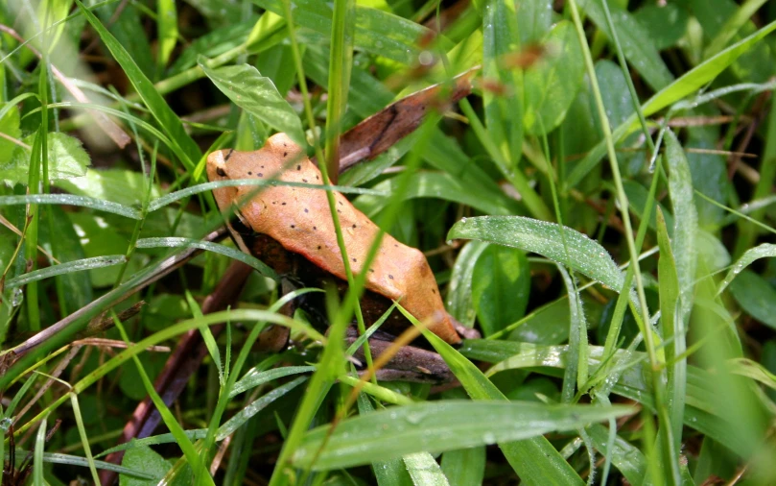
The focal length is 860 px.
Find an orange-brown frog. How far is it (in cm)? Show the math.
Location: (317, 247)
Edge pixels: (217, 151), (457, 343)
Span in pixels = sqrt((457 - 217)**2 + (343 - 151)**2) = 307 px
Real span ~ 6.3 cm
Depth = focal length * real span / span in pixels = 860 * 6.3 / 307 = 17.6 cm
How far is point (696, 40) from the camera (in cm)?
22.1
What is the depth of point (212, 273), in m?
0.195
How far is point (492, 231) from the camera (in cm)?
17.1
